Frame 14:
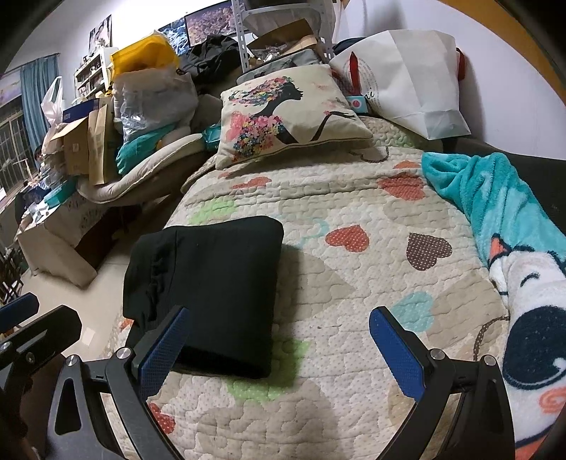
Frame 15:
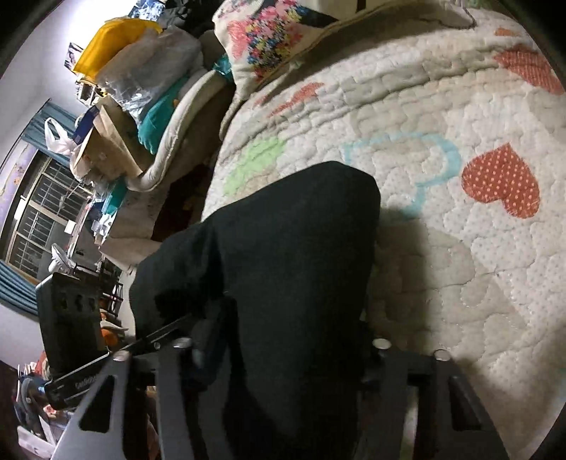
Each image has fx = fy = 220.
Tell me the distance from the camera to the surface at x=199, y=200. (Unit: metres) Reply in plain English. About 1.184m.
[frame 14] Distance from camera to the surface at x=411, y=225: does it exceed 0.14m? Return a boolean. True
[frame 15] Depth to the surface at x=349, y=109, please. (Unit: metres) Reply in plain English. Its depth is about 0.181m.
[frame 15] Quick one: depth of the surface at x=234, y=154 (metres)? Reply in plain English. Roughly 0.305m from the viewpoint.
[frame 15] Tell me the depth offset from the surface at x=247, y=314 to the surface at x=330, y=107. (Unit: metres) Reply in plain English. Around 0.093m, I think.
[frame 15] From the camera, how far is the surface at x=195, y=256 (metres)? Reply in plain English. It's roughly 0.134m from the lens.
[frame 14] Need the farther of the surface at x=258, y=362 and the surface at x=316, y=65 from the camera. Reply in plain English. That would be the surface at x=316, y=65.
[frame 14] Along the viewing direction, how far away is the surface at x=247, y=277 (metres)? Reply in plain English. Roughly 0.207m.
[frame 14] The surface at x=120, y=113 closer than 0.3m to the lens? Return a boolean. False
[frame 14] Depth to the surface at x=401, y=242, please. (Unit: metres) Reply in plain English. About 0.279m.
